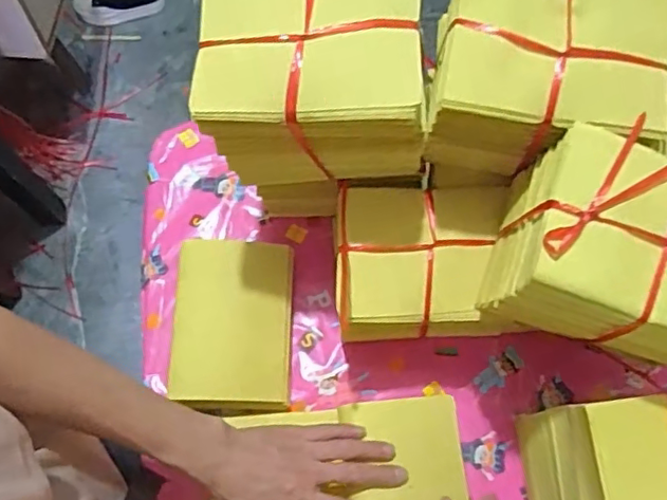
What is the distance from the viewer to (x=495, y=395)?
614 mm

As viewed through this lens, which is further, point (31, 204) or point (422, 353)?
point (31, 204)

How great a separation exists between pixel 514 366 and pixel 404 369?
11.5 centimetres

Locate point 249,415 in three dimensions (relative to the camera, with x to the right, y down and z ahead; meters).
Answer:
(-0.080, 0.159, 0.575)

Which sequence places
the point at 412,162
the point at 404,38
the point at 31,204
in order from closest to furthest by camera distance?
the point at 404,38 < the point at 412,162 < the point at 31,204

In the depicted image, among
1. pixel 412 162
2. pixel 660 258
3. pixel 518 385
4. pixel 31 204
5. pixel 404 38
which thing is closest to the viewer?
pixel 660 258

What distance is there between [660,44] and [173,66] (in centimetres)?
132.9

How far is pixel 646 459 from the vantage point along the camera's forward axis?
0.446 meters

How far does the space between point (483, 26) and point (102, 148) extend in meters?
1.285

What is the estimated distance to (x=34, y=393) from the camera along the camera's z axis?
401mm

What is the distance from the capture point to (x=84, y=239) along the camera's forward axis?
1455 mm

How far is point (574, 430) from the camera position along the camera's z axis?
47.2 centimetres

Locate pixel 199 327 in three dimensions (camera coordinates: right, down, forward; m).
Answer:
(-0.132, 0.076, 0.599)

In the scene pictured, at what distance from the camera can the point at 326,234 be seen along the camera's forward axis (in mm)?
668

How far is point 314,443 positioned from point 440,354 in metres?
0.181

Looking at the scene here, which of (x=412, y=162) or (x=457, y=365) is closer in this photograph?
(x=412, y=162)

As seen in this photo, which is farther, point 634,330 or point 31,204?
point 31,204

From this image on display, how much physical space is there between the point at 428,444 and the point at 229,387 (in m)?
0.194

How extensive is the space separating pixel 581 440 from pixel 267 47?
1.244 feet

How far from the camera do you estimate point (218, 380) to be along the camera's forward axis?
1.906ft

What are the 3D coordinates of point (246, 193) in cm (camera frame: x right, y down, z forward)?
(-9.6, -6.2, 68.1)

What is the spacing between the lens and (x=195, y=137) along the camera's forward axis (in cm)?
71.3

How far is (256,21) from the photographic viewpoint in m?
0.443
